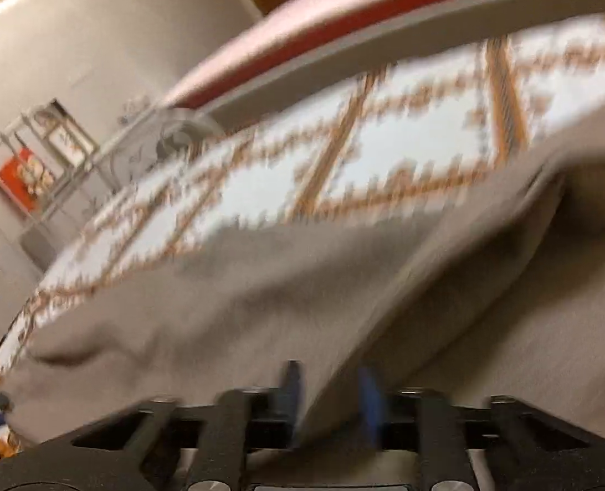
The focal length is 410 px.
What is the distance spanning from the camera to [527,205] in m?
0.174

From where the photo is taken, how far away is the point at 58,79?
230.7 cm

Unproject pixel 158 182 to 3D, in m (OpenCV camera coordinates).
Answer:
(-0.301, -0.133, 0.819)

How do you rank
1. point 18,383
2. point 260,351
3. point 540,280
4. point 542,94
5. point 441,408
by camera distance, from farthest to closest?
1. point 18,383
2. point 542,94
3. point 260,351
4. point 540,280
5. point 441,408

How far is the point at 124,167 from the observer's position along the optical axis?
227.2 cm

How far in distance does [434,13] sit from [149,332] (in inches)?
40.16

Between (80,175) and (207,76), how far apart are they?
3.606 feet

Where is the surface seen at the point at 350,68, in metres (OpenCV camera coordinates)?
(0.131, -0.512, 1.113)

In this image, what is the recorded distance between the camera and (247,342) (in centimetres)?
27.9

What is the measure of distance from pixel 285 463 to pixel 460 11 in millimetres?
1087

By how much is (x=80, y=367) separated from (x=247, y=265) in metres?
0.232

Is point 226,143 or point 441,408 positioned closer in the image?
point 441,408

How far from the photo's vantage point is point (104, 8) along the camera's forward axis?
263.5cm

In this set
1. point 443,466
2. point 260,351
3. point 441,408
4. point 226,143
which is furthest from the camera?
point 226,143

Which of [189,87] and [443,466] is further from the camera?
[189,87]

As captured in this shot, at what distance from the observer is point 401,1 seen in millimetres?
975

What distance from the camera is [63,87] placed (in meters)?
2.341

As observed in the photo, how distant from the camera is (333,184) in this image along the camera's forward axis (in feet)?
1.363

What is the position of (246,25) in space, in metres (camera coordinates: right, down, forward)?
(-0.651, -2.434, 4.074)

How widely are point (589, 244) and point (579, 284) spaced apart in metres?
0.031

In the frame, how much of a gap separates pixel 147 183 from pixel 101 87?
89.66 inches

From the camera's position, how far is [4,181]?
188.2cm

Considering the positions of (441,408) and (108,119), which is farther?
(108,119)
